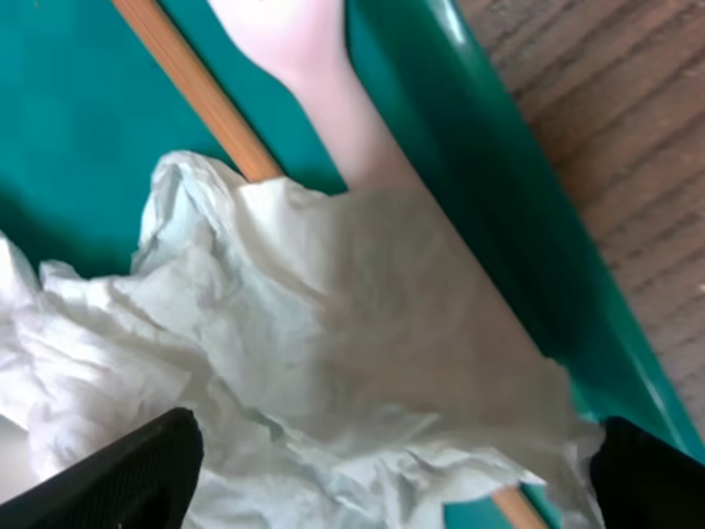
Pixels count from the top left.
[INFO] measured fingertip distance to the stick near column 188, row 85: 8.3 cm
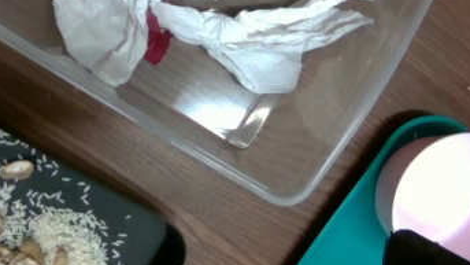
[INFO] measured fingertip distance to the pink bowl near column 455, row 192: 38.0 cm
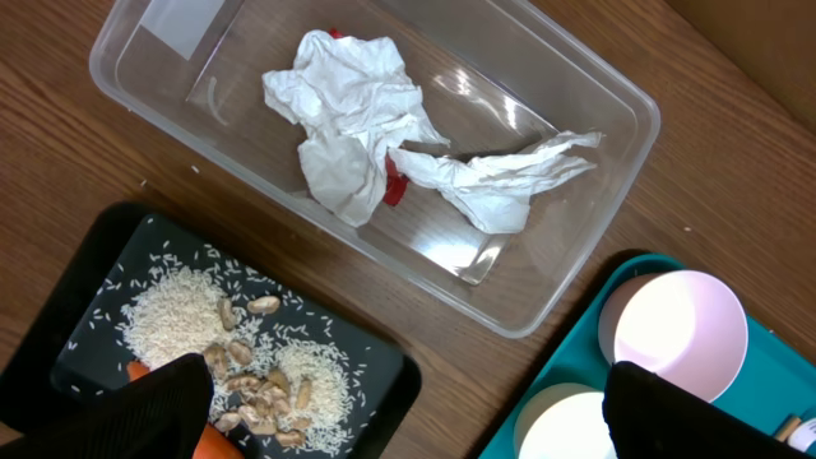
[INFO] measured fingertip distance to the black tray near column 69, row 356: 36.6 cm
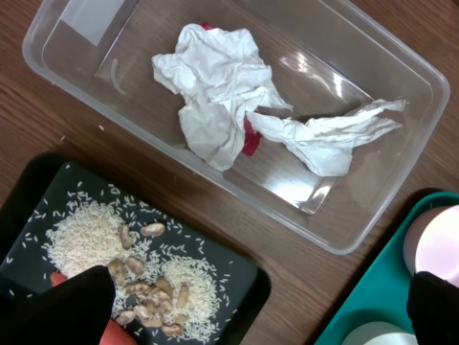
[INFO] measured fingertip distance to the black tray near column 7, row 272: 36.6 cm
